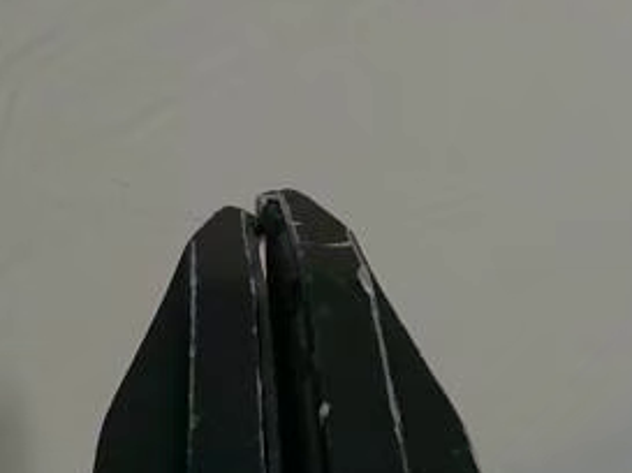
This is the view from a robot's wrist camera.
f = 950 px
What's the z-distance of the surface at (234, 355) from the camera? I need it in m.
0.079

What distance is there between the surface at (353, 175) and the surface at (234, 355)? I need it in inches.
10.0

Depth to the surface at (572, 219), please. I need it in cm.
32.6

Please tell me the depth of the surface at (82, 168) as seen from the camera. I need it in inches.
13.3

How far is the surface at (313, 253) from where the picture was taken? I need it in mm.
89

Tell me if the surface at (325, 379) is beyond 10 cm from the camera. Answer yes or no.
no

